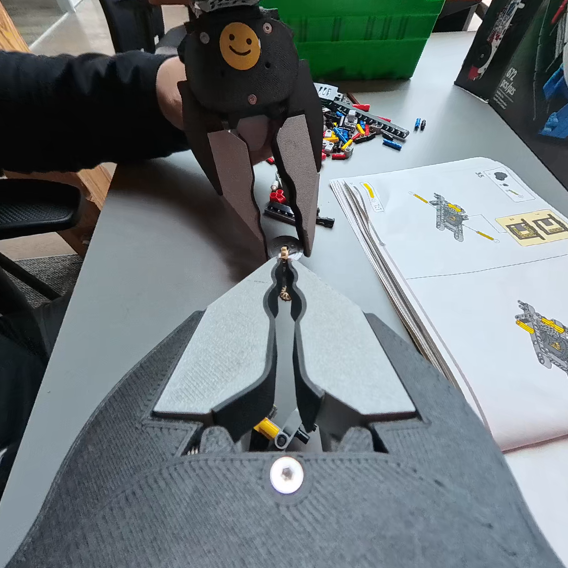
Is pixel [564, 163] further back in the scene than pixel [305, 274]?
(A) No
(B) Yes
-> B
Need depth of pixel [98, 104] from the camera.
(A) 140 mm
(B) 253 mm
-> B
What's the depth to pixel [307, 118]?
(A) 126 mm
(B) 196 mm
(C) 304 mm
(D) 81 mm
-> B
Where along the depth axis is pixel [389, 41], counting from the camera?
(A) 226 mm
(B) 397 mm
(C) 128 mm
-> B
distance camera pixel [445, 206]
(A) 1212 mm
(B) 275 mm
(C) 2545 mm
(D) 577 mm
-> B
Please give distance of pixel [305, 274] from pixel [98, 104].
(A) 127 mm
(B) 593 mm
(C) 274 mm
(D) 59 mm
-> C
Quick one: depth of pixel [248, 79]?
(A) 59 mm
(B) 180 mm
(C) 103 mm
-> B
